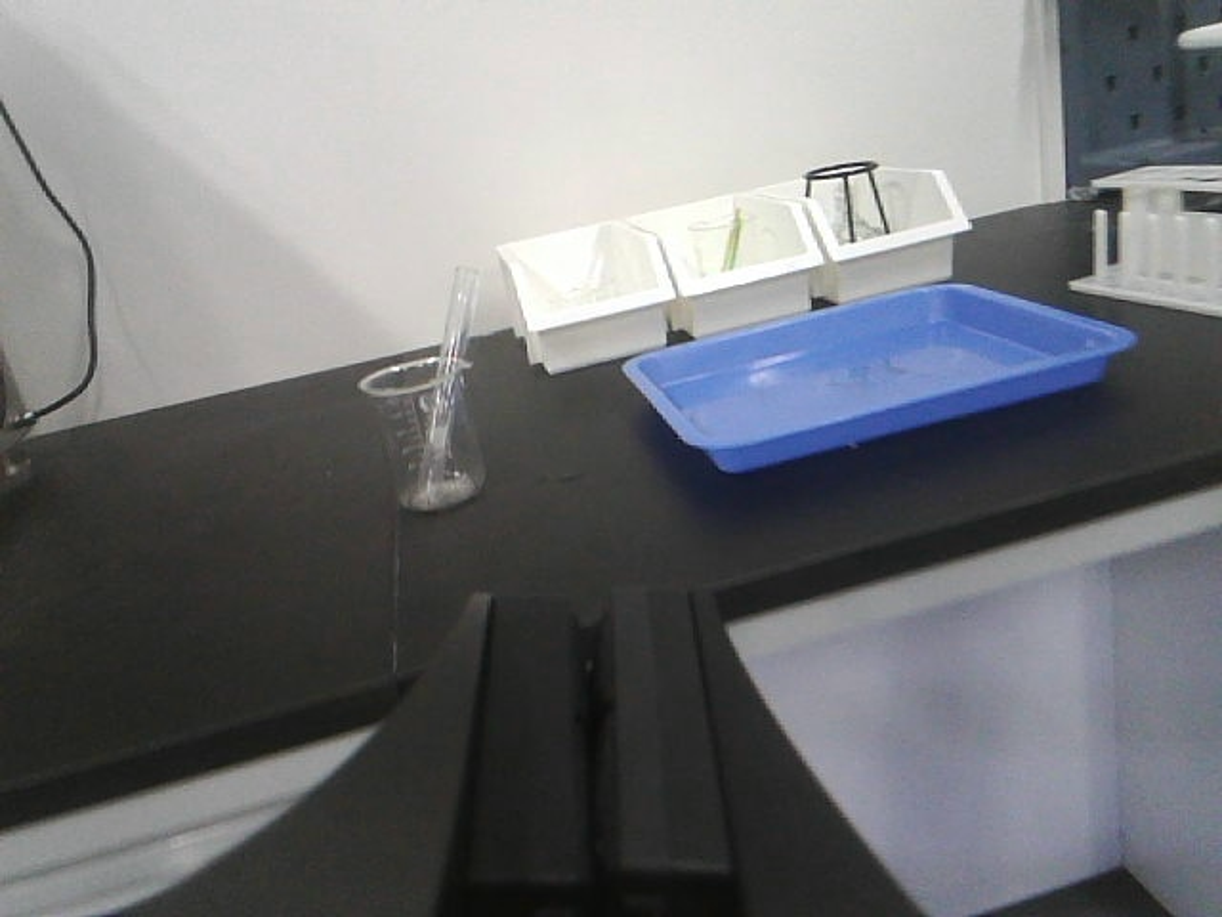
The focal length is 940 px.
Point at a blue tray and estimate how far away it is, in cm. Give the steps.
Position in the image: (770, 392)
Edges: (664, 419), (1083, 317)
Apparent size = sqrt((1083 - 664)^2 + (419 - 317)^2) = 431 px
True size ≈ 33.0 cm
Depth = focal length * true size / apparent size = 940 * 33.0 / 431 = 72.0 cm
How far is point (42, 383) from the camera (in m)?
1.153
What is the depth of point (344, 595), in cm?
59.5
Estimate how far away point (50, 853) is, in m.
0.499
